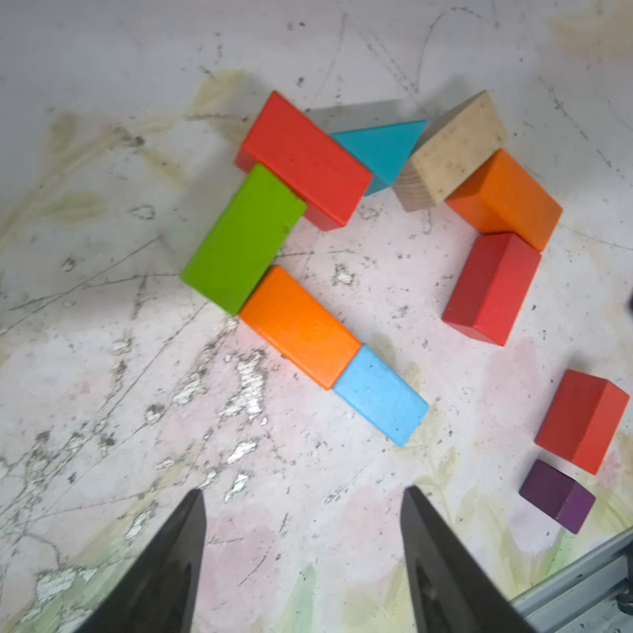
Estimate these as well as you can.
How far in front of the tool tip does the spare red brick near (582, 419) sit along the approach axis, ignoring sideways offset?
12.8 centimetres
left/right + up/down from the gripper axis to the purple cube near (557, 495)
Right by 17.9 centimetres, then down by 13.6 centimetres
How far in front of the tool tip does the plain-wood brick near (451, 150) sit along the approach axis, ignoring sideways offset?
14.1 centimetres
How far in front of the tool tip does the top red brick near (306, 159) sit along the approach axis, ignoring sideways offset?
11.4 centimetres
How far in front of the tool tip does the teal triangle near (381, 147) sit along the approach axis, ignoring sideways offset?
12.8 centimetres
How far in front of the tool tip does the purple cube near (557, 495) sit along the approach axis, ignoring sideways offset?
10.6 centimetres
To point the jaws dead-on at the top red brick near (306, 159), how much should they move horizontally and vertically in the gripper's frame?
Right by 0.1 centimetres, then up by 7.2 centimetres
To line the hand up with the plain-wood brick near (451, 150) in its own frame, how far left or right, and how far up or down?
Right by 7.8 centimetres, then up by 7.3 centimetres
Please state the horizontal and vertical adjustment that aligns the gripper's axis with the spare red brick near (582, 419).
Right by 19.6 centimetres, then down by 9.0 centimetres
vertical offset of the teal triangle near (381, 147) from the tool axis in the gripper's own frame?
Up by 7.6 centimetres
